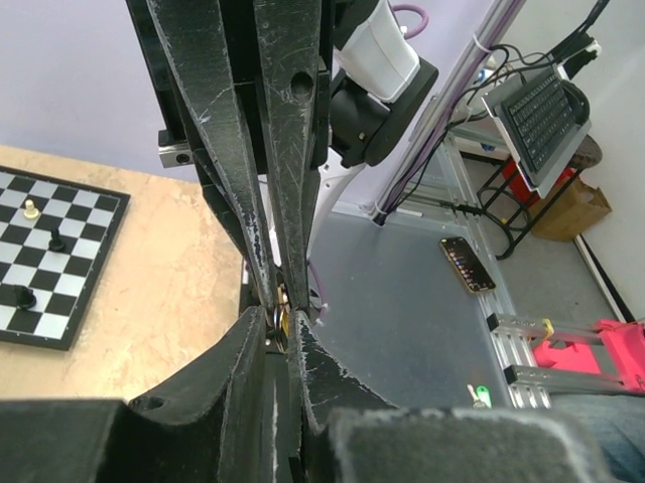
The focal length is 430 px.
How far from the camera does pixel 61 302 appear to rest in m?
0.614

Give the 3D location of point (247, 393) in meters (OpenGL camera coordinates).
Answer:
(-0.015, -0.031, -0.086)

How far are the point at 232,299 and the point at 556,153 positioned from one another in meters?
0.637

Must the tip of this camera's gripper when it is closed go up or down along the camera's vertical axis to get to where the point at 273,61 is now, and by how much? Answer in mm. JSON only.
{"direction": "up", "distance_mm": 83}

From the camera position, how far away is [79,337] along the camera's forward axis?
610mm

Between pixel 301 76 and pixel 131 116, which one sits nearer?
pixel 301 76

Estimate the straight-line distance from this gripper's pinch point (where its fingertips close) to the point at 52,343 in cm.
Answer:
57.0

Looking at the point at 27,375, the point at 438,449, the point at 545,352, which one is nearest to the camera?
the point at 438,449

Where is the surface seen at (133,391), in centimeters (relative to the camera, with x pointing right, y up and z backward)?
(-26.6, -21.2, -59.1)

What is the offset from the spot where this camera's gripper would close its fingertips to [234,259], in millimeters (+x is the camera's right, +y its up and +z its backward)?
(-149, -7, -651)

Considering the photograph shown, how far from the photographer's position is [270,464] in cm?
58.9

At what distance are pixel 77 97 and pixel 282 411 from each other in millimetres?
656

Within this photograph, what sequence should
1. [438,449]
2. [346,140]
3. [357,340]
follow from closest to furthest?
[438,449]
[346,140]
[357,340]

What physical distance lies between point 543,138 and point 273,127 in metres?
0.751

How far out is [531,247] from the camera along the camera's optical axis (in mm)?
2578

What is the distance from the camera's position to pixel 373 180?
94.6 cm

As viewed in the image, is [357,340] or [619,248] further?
[619,248]

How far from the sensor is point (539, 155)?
73.2 cm

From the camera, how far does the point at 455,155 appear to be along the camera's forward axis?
1.299 metres

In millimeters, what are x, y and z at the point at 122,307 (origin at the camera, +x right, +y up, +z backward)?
(-316, -104, -663)

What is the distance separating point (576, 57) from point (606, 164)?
5.613 ft

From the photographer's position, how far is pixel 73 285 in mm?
637

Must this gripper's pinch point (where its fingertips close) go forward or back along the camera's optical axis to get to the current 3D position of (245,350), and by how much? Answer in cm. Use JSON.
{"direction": "back", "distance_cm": 4.7}

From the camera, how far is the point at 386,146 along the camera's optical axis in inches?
20.09

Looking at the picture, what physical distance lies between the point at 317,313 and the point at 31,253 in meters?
0.474

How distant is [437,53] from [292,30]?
2.212 ft

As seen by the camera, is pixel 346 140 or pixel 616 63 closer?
pixel 346 140
